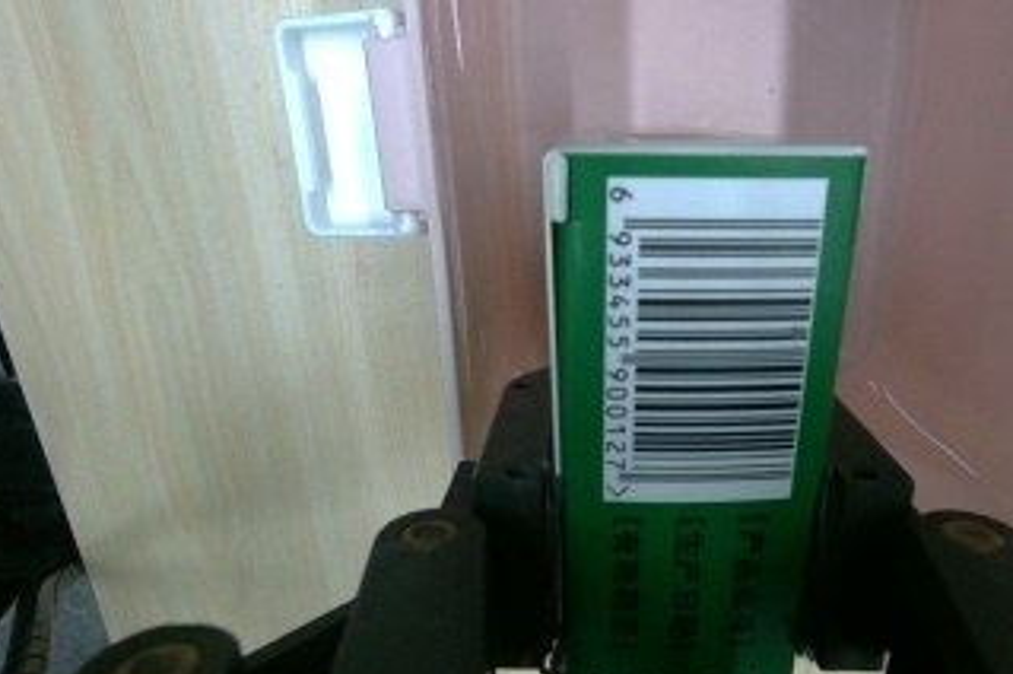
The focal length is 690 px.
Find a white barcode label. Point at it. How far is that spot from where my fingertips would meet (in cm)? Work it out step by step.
Where the fingertips would meet: at (653, 421), depth ~ 11.2 cm
White barcode label: at (716, 236), depth ~ 6.8 cm
Ahead = object depth - fingertip depth = 6.8 - 11.2 = -4.4 cm
Right of the fingertips ~ 0.3 cm
Down from the fingertips ~ -2.1 cm
Straight-line distance = sqrt(ahead**2 + right**2 + down**2) = sqrt((-4.4)**2 + 0.3**2 + (-2.1)**2) = 4.9 cm
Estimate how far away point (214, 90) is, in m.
0.247
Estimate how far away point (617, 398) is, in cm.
7.4
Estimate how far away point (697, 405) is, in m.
0.074
